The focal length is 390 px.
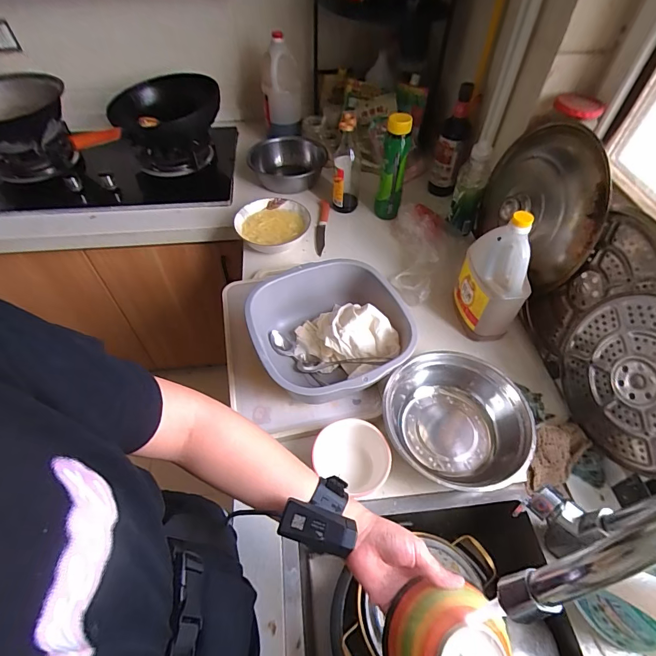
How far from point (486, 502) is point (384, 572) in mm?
280

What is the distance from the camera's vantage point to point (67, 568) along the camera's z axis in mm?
221

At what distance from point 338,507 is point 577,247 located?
1.966 feet

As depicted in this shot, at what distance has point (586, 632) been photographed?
20.25 inches

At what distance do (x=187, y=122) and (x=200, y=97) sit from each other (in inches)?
3.04

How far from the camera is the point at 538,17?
2.617ft

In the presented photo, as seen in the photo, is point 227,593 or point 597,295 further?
point 597,295

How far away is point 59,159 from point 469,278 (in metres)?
1.058

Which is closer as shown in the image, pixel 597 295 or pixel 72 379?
pixel 72 379

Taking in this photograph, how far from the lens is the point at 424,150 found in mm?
1108

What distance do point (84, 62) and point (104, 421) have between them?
121.6 centimetres

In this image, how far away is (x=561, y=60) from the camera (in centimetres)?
70.4

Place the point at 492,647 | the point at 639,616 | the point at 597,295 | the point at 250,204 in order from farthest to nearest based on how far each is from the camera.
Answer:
the point at 250,204 > the point at 597,295 > the point at 639,616 > the point at 492,647

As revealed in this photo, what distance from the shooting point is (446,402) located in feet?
2.274

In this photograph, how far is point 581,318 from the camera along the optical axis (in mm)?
654

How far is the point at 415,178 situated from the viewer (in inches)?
43.49

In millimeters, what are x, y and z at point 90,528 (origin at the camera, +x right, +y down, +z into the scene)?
(-146, 123, 239)

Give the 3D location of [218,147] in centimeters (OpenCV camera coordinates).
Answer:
(-30.5, -50.2, 108.2)

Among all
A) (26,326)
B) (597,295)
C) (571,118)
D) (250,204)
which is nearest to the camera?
(26,326)

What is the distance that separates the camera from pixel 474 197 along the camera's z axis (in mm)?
875

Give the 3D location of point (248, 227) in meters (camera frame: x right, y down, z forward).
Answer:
(-0.179, -0.228, 0.879)

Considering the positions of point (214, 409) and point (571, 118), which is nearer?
point (214, 409)

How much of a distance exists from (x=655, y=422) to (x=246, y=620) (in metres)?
0.578
